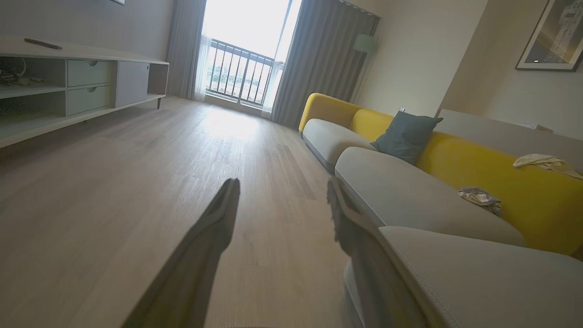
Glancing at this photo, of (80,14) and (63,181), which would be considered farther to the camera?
(80,14)

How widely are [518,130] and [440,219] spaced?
997 millimetres

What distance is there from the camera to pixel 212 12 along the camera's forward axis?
3.12 m

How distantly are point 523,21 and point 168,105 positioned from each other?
3.48 metres

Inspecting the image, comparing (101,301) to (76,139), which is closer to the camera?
(101,301)

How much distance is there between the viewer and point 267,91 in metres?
3.68

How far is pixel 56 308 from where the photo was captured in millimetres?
510

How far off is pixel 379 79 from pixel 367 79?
1.122 feet

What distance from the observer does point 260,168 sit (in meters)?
1.70

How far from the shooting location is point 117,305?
1.851 feet

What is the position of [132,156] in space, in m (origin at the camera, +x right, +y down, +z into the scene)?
(-0.936, -0.013, 1.309)

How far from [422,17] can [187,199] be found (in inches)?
123.81

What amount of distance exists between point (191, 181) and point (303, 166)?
1.03 metres

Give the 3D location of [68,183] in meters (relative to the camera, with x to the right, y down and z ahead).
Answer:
(-0.961, 0.109, 0.928)

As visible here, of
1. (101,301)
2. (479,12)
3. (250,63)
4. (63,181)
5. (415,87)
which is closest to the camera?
(101,301)

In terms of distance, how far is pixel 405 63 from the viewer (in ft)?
8.92

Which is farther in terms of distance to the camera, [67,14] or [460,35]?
[460,35]

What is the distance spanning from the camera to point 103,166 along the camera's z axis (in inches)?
44.23

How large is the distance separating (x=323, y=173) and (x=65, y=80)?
5.828ft

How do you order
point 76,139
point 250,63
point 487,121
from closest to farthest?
point 76,139
point 487,121
point 250,63

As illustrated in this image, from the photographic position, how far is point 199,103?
328.7 cm

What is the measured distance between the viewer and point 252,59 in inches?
138.40

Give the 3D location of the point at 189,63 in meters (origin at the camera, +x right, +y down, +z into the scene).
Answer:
(-1.439, -1.348, 3.149)
